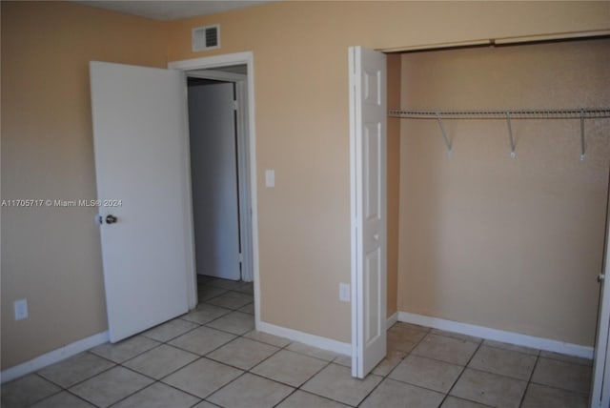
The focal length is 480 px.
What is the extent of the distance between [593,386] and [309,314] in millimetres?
1778

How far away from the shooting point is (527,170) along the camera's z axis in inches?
127

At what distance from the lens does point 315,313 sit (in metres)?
3.46

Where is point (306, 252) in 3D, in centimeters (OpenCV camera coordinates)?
(1, 35, 344)

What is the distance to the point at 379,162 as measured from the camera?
9.76 feet

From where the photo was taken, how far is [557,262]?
320 centimetres

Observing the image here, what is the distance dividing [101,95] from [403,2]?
2095 mm

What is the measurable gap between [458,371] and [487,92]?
1.86 meters

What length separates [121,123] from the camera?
11.3ft

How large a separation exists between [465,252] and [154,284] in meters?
2.39

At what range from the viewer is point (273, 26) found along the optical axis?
336 centimetres

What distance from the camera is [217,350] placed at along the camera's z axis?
3.43 m

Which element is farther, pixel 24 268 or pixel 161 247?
pixel 161 247

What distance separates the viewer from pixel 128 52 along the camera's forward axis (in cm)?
365

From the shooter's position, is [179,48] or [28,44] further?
[179,48]

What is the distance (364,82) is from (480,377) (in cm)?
193

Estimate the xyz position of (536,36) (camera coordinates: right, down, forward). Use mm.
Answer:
(1216, -880, 2521)

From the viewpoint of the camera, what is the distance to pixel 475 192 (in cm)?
343

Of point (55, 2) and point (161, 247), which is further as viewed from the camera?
point (161, 247)

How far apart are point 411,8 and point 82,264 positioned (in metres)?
2.78

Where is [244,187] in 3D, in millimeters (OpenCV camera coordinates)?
(-617, -170, 4883)
